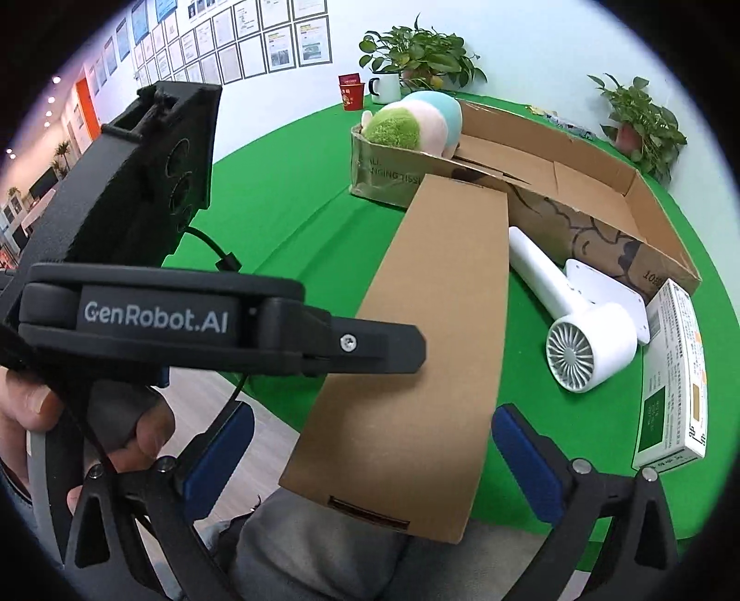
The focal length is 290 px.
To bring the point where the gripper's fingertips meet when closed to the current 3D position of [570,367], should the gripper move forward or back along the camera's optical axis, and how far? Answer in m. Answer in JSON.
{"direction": "forward", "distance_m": 0.027}

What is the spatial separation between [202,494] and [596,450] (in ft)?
0.743

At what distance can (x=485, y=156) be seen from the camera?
0.379 m

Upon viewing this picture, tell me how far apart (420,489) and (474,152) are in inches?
18.33

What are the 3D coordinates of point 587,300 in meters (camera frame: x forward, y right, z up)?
(0.183, 0.175, 0.014)

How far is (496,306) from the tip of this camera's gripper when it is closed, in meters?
0.082

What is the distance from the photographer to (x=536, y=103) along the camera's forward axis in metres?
0.747

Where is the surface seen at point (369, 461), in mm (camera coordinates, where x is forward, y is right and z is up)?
(105, -1, -58)

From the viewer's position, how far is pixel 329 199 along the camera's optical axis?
0.312 m

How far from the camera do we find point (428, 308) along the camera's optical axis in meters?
0.149

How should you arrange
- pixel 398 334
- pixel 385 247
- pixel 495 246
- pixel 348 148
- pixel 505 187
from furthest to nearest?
pixel 348 148, pixel 385 247, pixel 505 187, pixel 495 246, pixel 398 334

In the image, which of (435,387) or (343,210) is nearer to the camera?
(435,387)

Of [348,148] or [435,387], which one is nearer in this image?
[435,387]

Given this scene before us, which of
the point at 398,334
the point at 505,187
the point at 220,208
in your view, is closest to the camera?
the point at 398,334

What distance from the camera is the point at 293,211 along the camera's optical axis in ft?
0.993

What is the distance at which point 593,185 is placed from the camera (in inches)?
13.63

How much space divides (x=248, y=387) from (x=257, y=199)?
25.8cm

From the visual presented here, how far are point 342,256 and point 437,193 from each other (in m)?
0.100

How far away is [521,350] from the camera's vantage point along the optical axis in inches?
7.41

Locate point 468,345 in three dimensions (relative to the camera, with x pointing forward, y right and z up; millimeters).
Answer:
(135, 48, -14)

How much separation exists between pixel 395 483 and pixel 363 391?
4.3 cm

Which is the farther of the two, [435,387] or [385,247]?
[385,247]

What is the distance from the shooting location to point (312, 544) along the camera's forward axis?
0.220m

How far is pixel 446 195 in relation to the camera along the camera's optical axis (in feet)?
0.690

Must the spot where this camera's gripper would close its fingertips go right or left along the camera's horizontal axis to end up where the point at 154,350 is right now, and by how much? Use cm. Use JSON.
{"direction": "left", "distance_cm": 4.4}

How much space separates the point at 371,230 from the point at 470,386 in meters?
0.193

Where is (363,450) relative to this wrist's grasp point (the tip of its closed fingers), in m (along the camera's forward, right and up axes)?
(-0.021, -0.005, -0.018)
